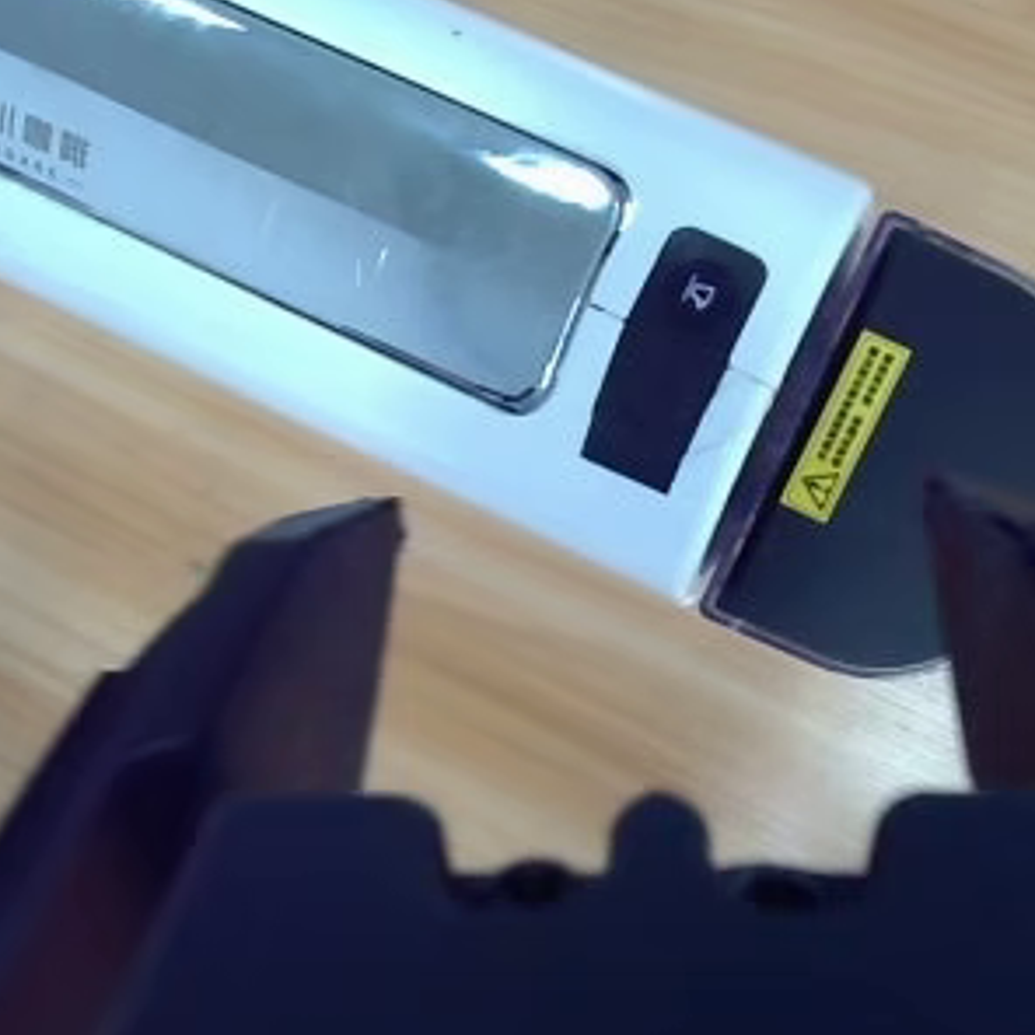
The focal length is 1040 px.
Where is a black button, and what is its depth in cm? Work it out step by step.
Position in the image: (680, 337)
Edges: (619, 470), (723, 241)
Apparent span = sqrt((723 - 619)^2 + (470 - 241)^2) = 252 px
True span ≈ 4.7 cm
Depth = focal length * true span / apparent span = 1040 * 4.7 / 252 = 19.4 cm
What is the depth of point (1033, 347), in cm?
23.8
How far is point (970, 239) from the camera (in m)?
0.398
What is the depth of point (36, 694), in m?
0.464
